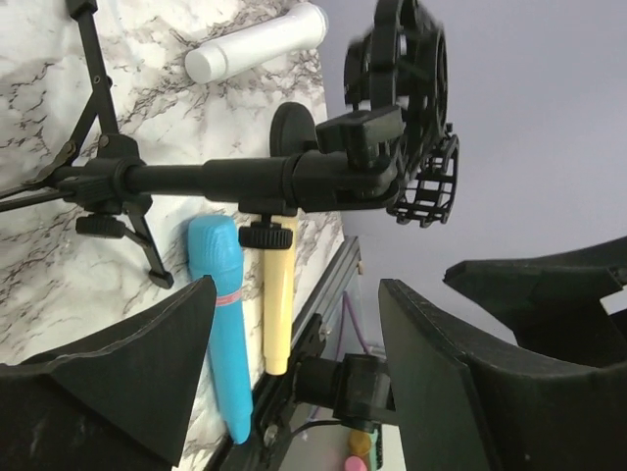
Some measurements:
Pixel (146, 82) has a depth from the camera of 27 cm.
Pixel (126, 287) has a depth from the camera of 27 cm.
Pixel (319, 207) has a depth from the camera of 14 cm.
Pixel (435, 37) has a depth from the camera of 16 cm.
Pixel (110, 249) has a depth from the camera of 26 cm.
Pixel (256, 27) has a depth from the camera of 36 cm.
